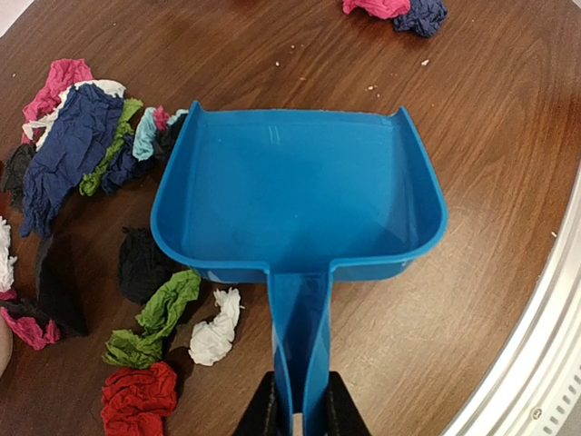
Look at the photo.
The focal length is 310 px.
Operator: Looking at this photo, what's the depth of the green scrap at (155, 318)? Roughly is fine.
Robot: 0.17 m
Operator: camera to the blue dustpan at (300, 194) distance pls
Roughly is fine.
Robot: 0.14 m
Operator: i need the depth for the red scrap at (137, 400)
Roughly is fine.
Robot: 0.16 m
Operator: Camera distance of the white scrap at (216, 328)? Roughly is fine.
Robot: 0.17 m
